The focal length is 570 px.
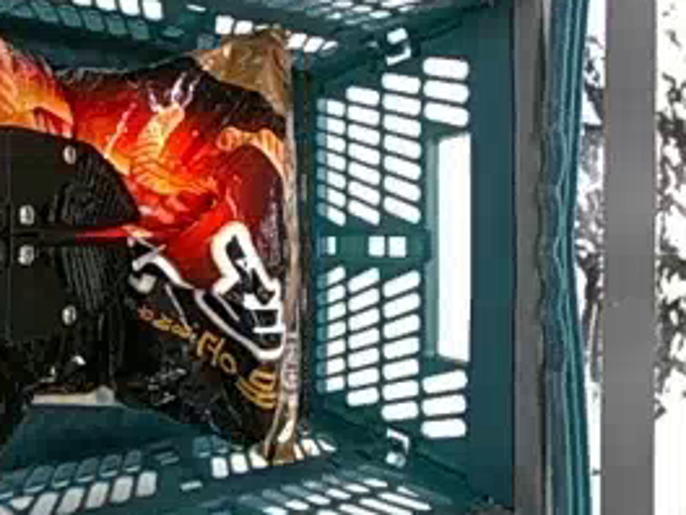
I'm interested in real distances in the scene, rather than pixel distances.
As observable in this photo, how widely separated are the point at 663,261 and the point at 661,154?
14.83 inches

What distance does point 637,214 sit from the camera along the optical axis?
1.94m

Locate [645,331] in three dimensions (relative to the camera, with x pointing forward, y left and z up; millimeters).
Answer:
(1975, -1029, -251)

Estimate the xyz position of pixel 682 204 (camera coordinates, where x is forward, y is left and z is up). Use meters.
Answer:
(2.112, -1.241, 0.198)

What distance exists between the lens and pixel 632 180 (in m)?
1.91

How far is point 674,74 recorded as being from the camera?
206.9 cm

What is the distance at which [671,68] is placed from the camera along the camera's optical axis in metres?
2.05

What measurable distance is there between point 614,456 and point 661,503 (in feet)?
1.20

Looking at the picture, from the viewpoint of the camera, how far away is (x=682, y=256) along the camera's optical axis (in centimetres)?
211.5

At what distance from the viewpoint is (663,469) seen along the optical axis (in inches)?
81.09

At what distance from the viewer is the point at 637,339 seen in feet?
6.39

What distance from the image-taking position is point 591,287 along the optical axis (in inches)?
70.45

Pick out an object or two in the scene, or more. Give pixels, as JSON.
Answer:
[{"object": "glossy red-and-black snack bag", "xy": [203, 170]}]
